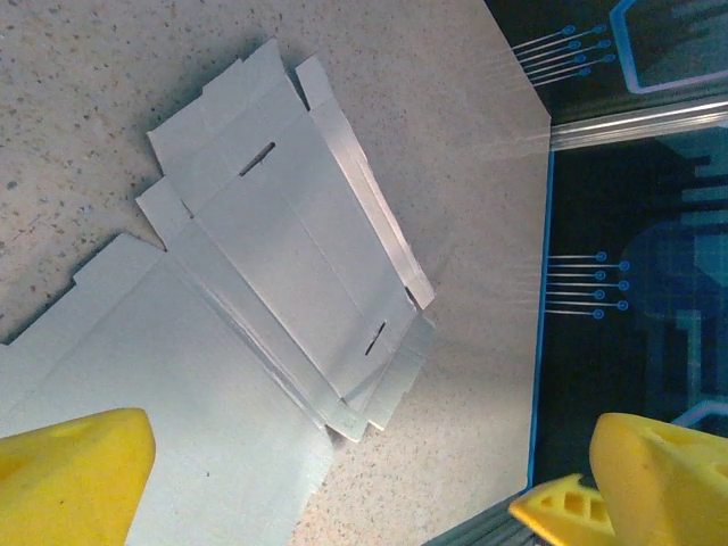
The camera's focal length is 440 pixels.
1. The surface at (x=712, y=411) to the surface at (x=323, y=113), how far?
75.5 centimeters
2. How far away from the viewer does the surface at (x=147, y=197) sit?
24.5 centimeters
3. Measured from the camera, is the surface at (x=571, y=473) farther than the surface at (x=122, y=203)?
Yep
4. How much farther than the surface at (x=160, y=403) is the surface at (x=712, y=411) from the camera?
43.9 centimeters
